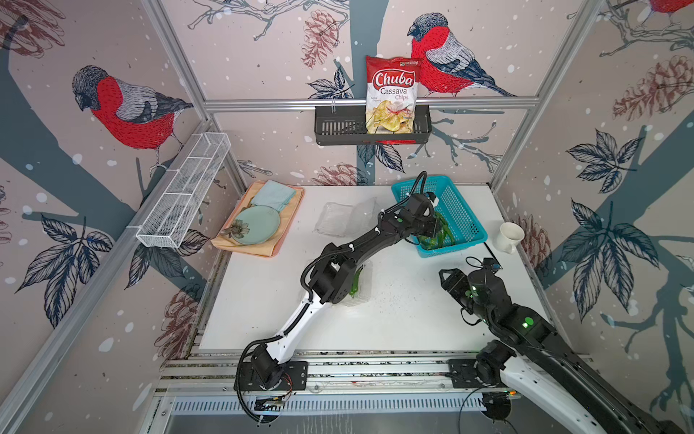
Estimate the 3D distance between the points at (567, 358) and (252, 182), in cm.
120.8
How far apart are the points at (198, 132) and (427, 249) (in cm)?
88.7
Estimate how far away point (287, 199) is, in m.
1.160
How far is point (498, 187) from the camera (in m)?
1.239
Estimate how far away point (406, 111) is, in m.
0.863
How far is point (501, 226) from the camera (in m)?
0.957
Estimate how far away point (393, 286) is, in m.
0.921
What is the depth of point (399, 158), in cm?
116.9
